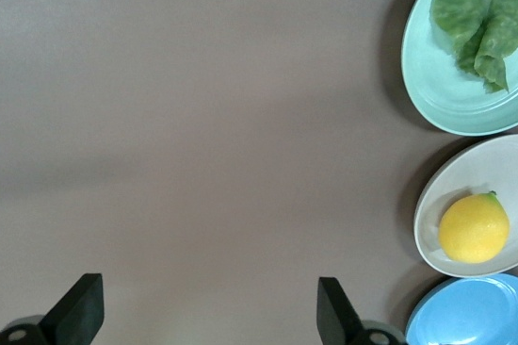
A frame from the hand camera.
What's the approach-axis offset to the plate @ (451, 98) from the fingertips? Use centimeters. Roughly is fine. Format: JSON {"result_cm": 24}
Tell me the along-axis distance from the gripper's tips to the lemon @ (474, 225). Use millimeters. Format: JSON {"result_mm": 239}
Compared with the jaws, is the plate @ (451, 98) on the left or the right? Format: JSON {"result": "right"}
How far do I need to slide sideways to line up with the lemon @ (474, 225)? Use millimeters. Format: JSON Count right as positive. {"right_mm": 279}
